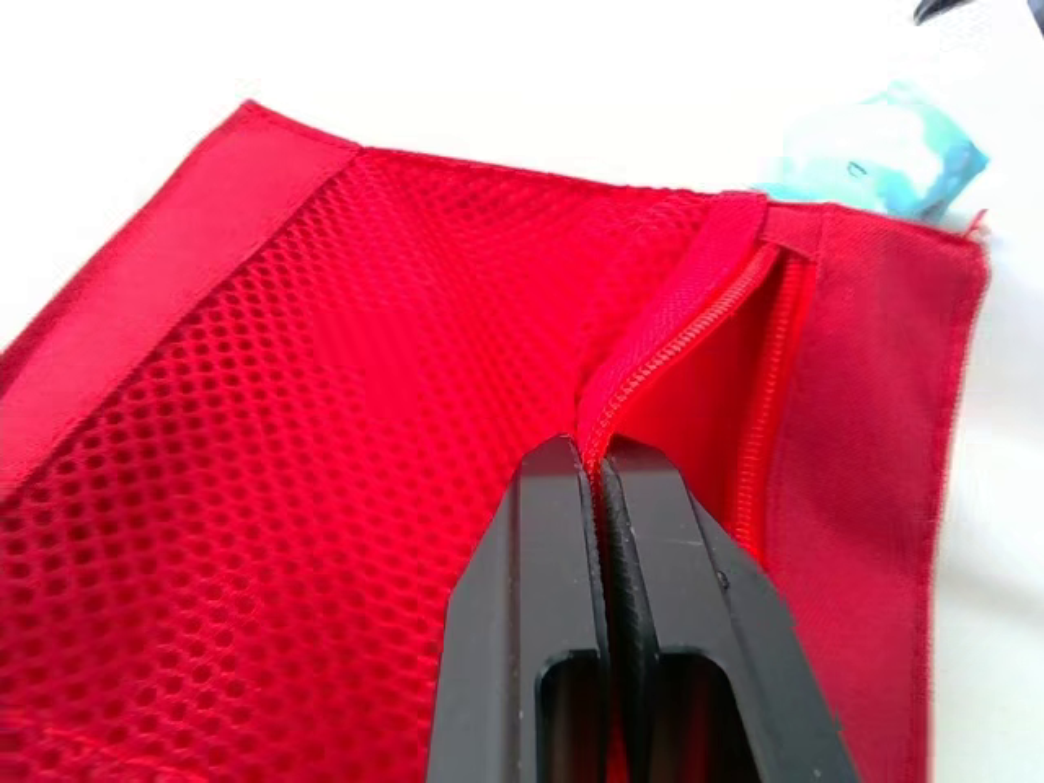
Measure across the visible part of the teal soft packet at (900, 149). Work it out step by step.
Physical size ≈ 5.7 cm
Endpoints: (792, 133), (985, 163)
Size in the image = sqrt((985 - 792)^2 + (163 - 133)^2) = 195 px
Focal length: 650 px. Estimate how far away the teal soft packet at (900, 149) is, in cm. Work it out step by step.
Depth = focal length * physical size / size in the image = 650 * 5.7 / 195 = 19.0 cm
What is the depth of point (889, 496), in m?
0.115
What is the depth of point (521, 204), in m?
0.151
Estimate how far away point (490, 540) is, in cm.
6.9
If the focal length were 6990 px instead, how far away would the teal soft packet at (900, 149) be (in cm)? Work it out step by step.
Depth = focal length * physical size / size in the image = 6990 * 5.7 / 195 = 204.3 cm
